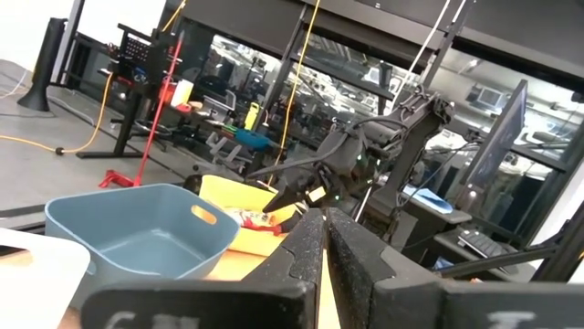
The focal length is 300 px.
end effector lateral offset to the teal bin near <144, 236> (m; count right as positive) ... -0.241
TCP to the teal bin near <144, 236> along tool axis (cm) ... 28.9
